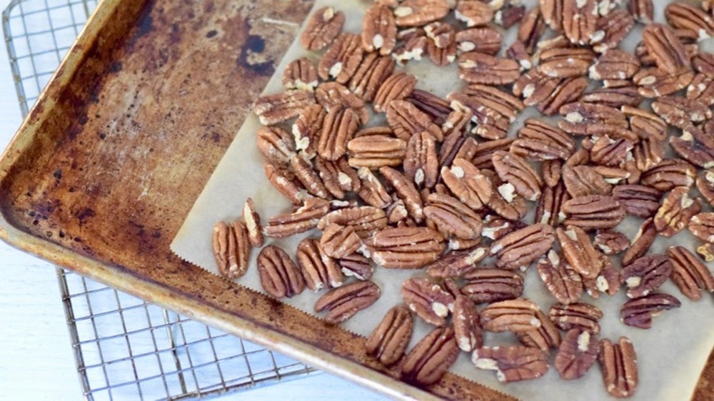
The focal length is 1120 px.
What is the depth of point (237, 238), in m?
0.466
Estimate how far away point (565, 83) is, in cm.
50.2
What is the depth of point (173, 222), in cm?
48.5
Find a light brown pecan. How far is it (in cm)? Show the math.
Position in the image: (512, 362)
Edges: (471, 357), (547, 366)
Span in pixels = sqrt((547 - 471)^2 + (366 - 357)^2) = 77 px
Real span ≈ 3.0 cm
Distance from the camera = focal length * real span / span in pixels = 1120 * 3.0 / 77 = 43.6 cm
